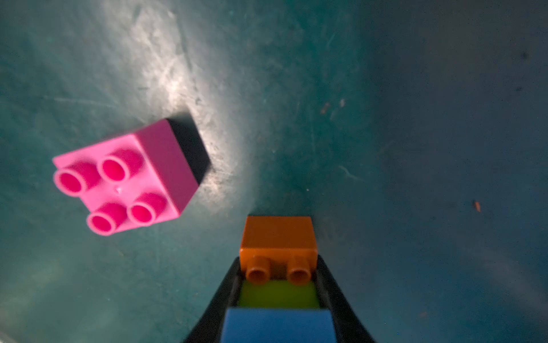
In the camera picture, the jaws need to travel toward the loose pink brick at (128,178) by going up.
From the hand camera's perspective, the orange brick at (277,237) is offset from the gripper centerline by 2.8cm up.
In the left-right direction, the orange brick at (277,237) is displaced from the claw by 0.3cm left.
The lime green brick at (278,293) sits 2.4cm from the gripper's fingertips.
The lateral offset of the loose pink brick at (128,178) from the gripper fingertips is 5.0cm left.
The z-distance from the camera to the orange brick at (277,237) is 7.9cm.
